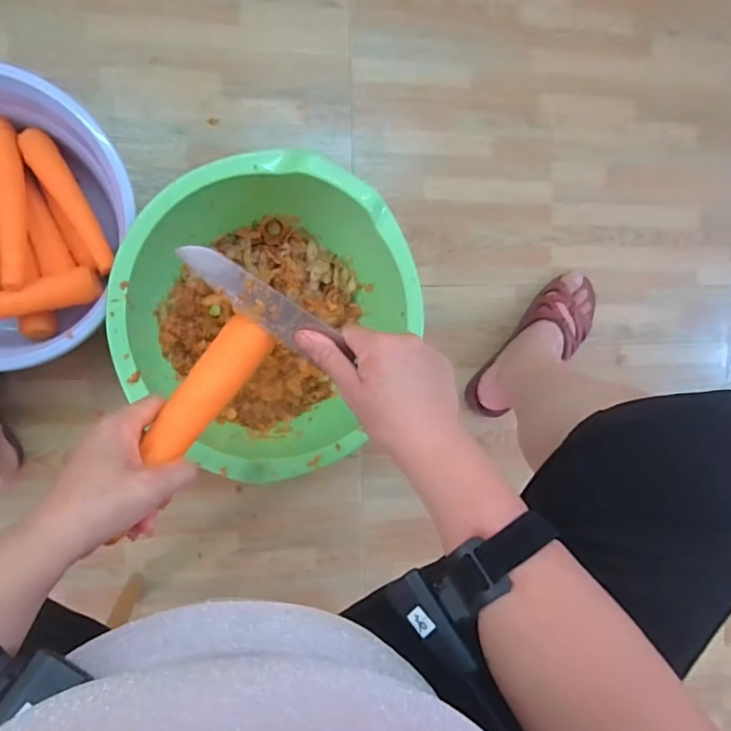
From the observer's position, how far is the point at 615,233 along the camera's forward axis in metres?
0.868

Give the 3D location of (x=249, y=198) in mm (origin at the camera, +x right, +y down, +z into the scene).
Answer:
(-147, -201, 658)

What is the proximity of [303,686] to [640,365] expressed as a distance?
31.25 inches

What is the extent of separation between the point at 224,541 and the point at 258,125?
542 millimetres

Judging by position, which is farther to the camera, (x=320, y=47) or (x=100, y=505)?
(x=320, y=47)

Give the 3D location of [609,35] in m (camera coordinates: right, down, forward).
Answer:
(0.335, -0.459, 0.861)

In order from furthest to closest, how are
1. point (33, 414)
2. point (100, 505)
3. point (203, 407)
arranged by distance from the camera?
point (33, 414) > point (203, 407) > point (100, 505)

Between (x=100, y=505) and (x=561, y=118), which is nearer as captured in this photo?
(x=100, y=505)

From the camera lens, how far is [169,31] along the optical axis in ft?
2.194

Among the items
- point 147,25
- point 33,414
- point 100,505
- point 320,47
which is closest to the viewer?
point 100,505

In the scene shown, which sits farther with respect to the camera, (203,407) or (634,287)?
(634,287)

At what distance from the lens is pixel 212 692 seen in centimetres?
20.0

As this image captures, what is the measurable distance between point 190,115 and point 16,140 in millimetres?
208

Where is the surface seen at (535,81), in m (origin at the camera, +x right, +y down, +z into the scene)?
(0.228, -0.391, 0.829)

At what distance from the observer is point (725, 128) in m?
0.912

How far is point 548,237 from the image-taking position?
828 millimetres

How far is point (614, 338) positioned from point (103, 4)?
816 millimetres

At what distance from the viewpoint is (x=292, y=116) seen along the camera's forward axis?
28.45 inches

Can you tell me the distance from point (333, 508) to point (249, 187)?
0.427 metres

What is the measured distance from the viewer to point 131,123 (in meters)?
0.664

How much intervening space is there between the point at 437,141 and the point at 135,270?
0.461 metres

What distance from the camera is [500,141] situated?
804 millimetres

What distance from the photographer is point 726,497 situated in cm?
37.1
